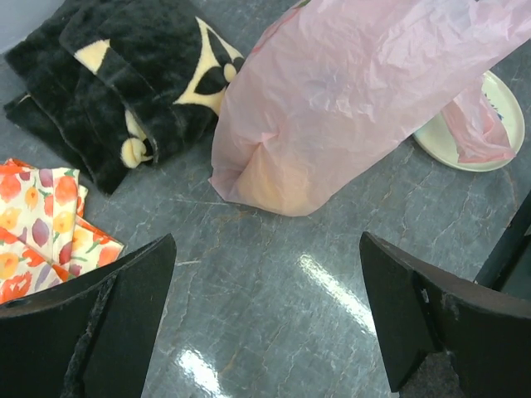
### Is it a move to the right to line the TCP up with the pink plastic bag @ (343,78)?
Yes.

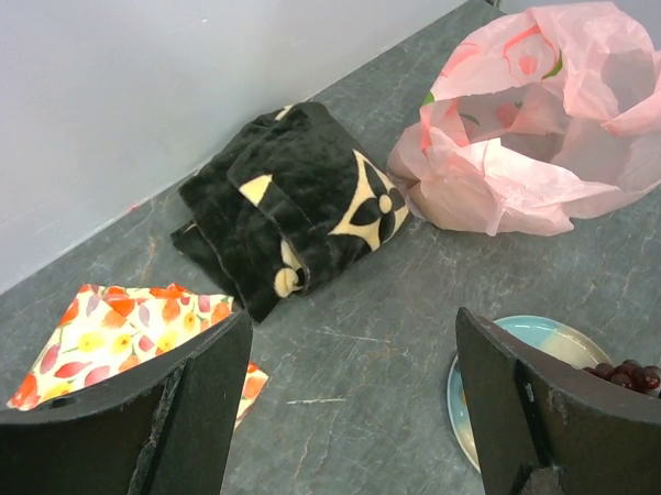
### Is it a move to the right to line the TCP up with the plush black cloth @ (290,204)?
No.

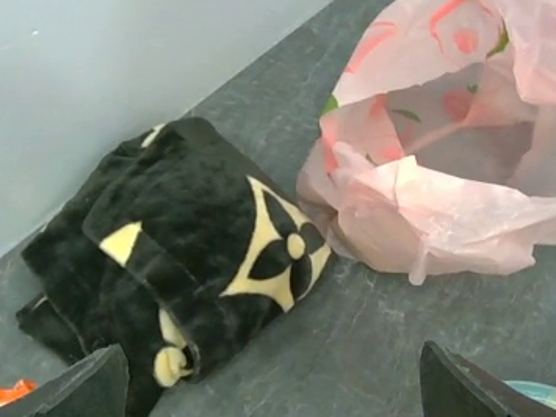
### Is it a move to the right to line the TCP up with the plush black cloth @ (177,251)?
No.

